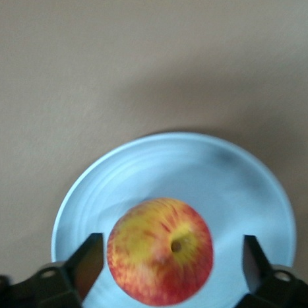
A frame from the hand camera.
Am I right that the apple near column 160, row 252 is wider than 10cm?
no

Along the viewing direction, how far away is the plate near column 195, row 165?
roughly 21.5cm

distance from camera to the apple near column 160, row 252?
roughly 12.8cm

